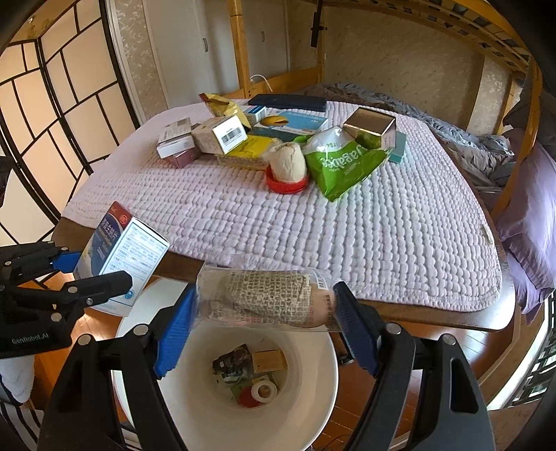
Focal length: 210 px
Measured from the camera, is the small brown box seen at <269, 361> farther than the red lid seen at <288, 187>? Yes.
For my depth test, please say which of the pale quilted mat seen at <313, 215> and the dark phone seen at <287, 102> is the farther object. The dark phone.
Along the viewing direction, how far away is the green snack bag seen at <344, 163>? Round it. 22 centimetres.
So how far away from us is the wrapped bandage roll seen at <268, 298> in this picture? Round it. 10 centimetres.
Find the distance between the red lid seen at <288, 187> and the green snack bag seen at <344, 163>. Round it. 7 centimetres.
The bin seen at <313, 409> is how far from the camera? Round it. 18 centimetres.
